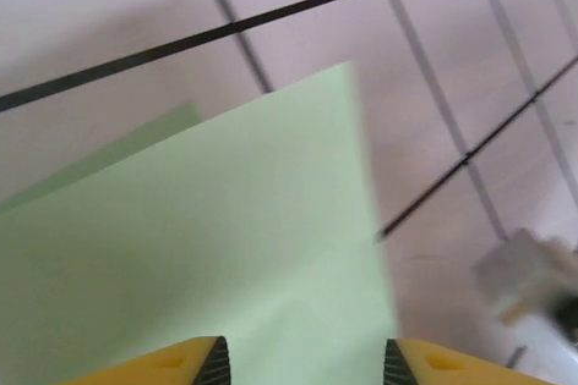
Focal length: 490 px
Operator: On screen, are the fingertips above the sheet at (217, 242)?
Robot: nope
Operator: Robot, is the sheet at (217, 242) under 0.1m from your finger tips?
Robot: yep
